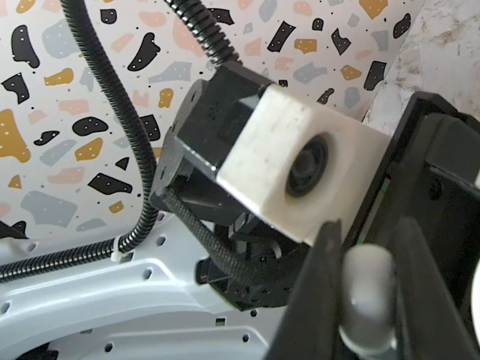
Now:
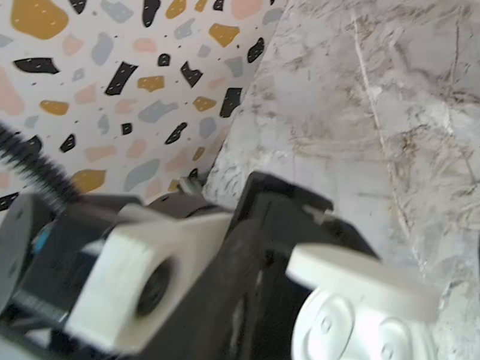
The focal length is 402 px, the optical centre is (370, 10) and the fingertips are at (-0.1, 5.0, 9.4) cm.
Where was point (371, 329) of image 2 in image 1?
out of view
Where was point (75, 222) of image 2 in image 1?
[234, 73]
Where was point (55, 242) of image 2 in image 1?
[213, 91]
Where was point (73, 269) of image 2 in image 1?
[228, 119]
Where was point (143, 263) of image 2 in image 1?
[300, 125]
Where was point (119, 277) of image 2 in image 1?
[272, 135]
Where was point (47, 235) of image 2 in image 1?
[207, 83]
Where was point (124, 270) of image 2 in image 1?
[279, 128]
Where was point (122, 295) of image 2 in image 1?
[275, 156]
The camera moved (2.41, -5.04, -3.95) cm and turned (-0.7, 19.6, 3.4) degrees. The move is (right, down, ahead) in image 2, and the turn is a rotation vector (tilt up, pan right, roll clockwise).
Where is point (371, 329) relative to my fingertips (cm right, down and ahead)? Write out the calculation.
In image 1: out of view, so can't triangulate
Depth by eye ≈ 15.7 cm
Right of the camera ≈ 0.1 cm
Down from the camera ≈ 11.7 cm
From the fingertips = (right, down, depth) - fingertips = (0.1, 11.7, 15.7) - (-0.1, 5.0, 9.4) = (0.2, 6.7, 6.3) cm
If I closed now, would that point be between the fingertips? no
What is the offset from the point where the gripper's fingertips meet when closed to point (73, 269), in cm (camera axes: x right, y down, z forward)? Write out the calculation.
In image 1: (228, 119)
Lens distortion: small, but non-square pixels can throw off triangulation
Depth by eye ≈ 14.1 cm
Right of the camera ≈ -10.4 cm
Down from the camera ≈ 8.5 cm
From the fingertips = (right, down, depth) - fingertips = (-10.4, 8.5, 14.1) - (-0.1, 5.0, 9.4) = (-10.3, 3.5, 4.7) cm
If I closed now, would that point be between the fingertips? no
